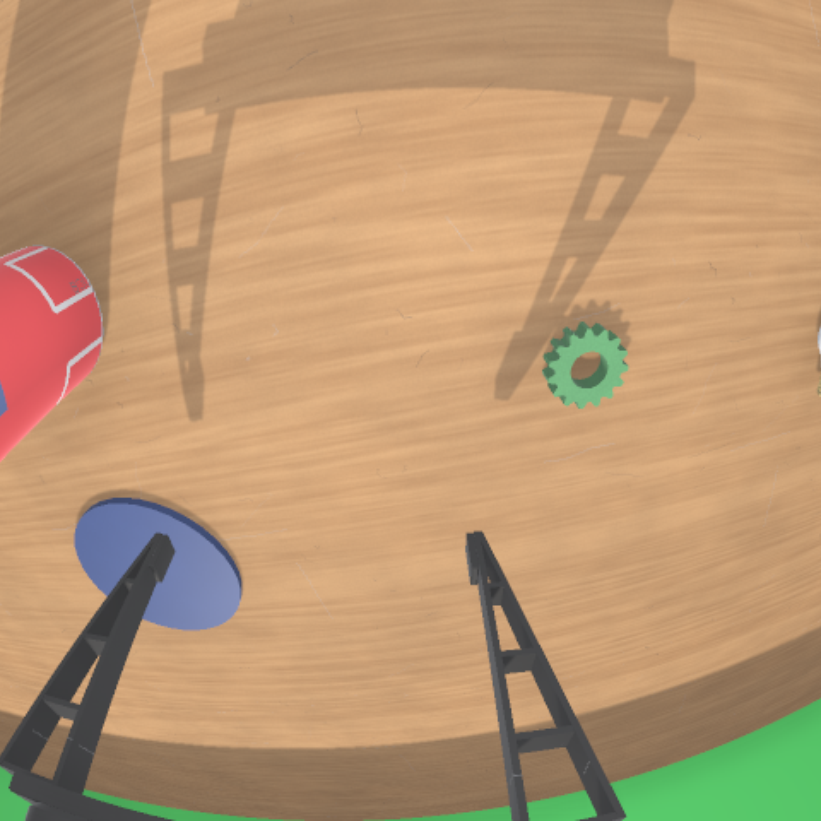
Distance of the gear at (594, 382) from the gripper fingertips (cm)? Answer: roughly 10.8 cm
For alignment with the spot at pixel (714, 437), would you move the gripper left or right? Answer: right
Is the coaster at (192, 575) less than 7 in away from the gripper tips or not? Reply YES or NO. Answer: YES
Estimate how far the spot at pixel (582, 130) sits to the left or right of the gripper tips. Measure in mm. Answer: 84 mm right
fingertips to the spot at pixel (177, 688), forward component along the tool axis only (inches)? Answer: roughly 1.1 in
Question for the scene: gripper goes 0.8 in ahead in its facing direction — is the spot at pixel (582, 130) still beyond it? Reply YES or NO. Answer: YES
